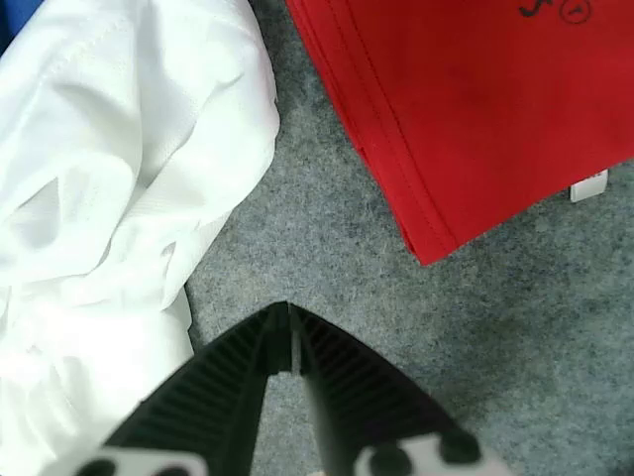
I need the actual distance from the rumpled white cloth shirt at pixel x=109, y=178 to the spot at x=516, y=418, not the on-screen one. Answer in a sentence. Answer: I'd say 23.8 centimeters.
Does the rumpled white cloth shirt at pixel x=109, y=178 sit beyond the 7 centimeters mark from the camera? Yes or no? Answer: Yes.
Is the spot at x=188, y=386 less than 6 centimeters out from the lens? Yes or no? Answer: No.
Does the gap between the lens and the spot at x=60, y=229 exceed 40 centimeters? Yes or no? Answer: No.
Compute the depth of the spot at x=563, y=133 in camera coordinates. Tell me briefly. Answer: About 19.2 centimeters from the camera.
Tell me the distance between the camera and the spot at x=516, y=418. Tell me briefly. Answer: Maybe 25.0 centimeters.
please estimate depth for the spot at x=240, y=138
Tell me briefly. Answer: Estimated at 16.8 centimeters.
